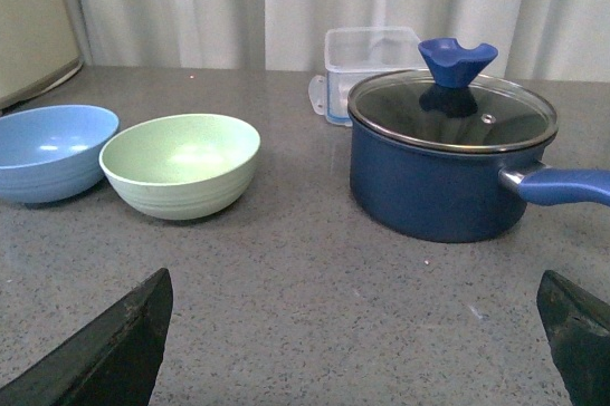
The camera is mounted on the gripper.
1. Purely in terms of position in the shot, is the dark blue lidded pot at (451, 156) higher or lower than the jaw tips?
Higher
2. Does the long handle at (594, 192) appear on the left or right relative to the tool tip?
Right
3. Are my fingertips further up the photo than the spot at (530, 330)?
Yes
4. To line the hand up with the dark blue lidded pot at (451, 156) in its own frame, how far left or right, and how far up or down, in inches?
Right 3.5 inches, down 2.7 inches
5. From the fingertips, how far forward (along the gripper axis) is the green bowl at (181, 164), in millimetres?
309 millimetres
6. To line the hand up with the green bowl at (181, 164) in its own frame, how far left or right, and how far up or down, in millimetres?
Left 135 millimetres, down 134 millimetres
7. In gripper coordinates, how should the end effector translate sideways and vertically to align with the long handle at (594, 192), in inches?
Right 6.3 inches, down 2.6 inches
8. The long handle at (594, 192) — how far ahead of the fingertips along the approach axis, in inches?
5.8 inches
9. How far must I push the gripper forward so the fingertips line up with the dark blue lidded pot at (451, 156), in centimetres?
19.9 centimetres
